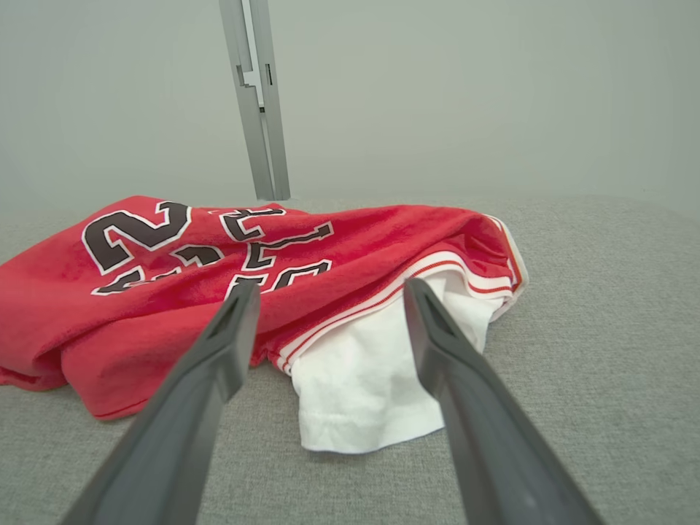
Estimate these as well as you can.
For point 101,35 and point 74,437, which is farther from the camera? point 101,35
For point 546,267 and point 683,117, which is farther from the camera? point 683,117
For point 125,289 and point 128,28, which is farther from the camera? point 128,28
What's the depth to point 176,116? 68.2 cm
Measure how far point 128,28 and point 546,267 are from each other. 75.8 cm
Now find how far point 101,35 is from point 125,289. 66.4 cm
